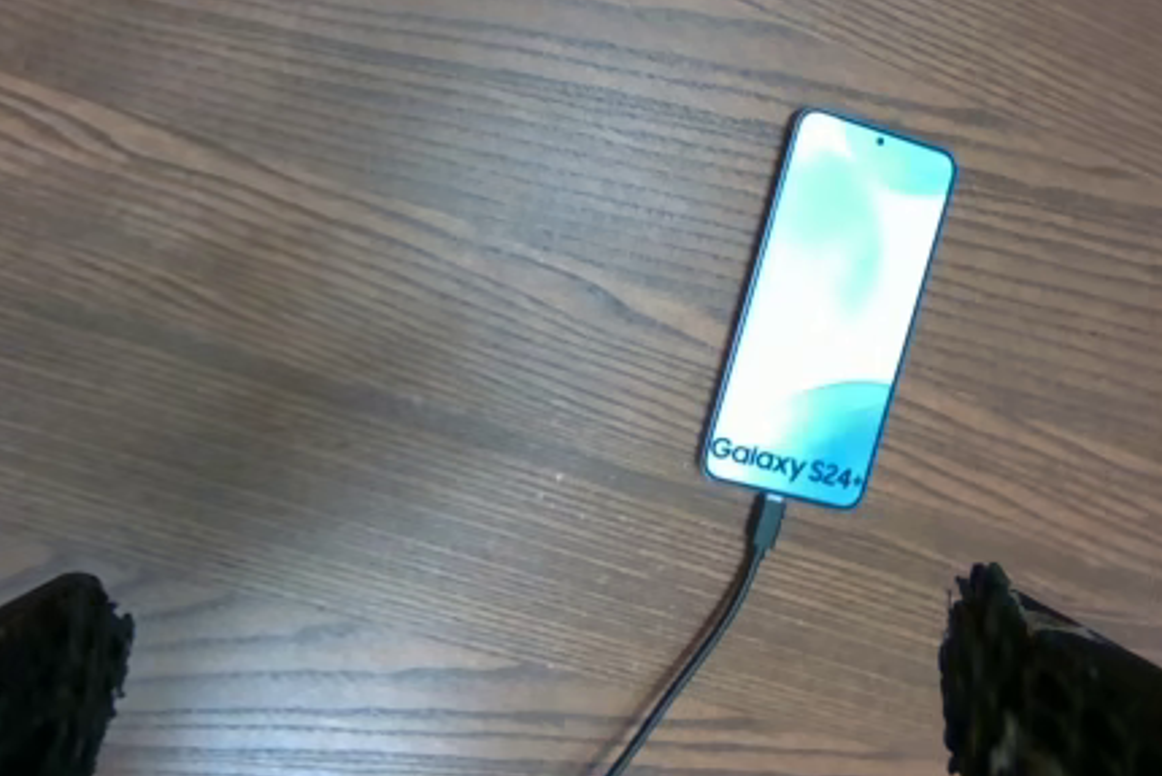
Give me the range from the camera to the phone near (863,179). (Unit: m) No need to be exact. 0.36 m.
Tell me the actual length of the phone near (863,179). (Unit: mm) 157 mm.
